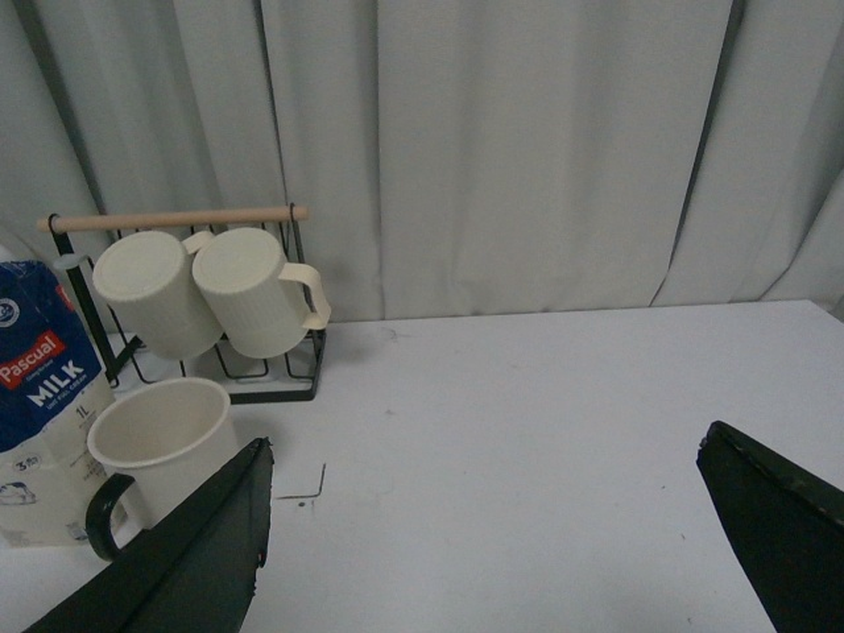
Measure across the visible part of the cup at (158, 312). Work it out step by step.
Actual span ~ 11.4 cm
Edge pixels: (149, 231), (163, 358)
Span in pixels = sqrt((163 - 149)**2 + (358 - 231)**2) = 128 px
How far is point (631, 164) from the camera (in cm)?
53.9
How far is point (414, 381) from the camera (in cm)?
54.9
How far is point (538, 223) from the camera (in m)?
0.58
